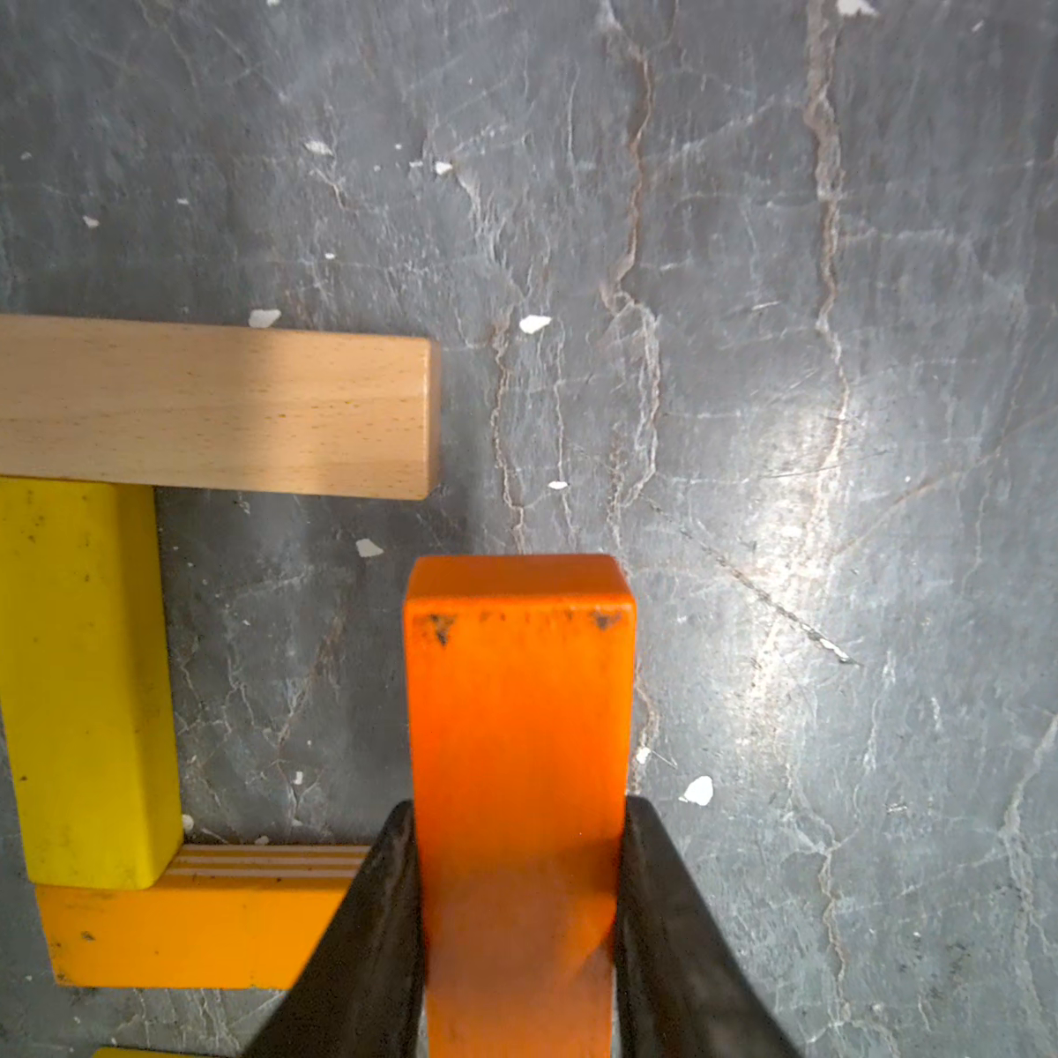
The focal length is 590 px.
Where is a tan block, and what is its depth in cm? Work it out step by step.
Position in the image: (202, 404)
Edges: (194, 488), (203, 325)
Apparent span = √((203 - 194)² + (488 - 325)²) = 163 px
True span ≈ 2.9 cm
Depth = focal length · true span / apparent span = 590 · 2.9 / 163 = 10.5 cm
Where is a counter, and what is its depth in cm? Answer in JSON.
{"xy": [962, 458], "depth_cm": 12.5}
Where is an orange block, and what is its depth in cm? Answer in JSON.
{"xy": [518, 689], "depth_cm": 7.3}
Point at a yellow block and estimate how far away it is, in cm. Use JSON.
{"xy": [72, 677], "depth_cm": 12.4}
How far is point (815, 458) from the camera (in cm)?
12.6
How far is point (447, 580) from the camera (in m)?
0.075
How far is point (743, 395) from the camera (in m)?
0.123
